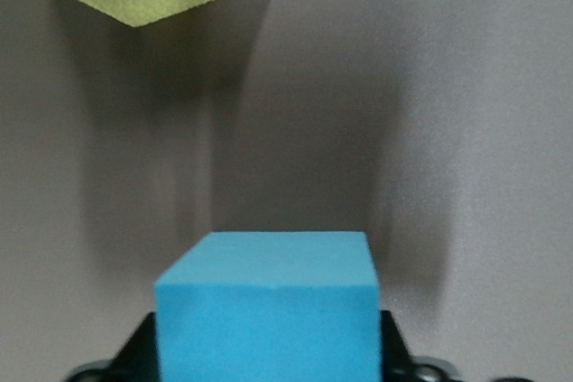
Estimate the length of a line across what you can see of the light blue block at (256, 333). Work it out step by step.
Actual size ≈ 5.4 cm
Edge pixels: (157, 333), (379, 333)
Size in the image = 379 − 157 = 222 px
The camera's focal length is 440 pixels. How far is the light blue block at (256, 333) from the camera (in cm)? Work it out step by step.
Distance = focal length × actual size ÷ size in the image = 440 × 5.4 ÷ 222 = 10.7 cm
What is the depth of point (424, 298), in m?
0.166
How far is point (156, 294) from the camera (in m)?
0.108
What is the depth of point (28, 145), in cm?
17.4
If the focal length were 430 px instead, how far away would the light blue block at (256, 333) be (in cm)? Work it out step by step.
Distance = focal length × actual size ÷ size in the image = 430 × 5.4 ÷ 222 = 10.5 cm
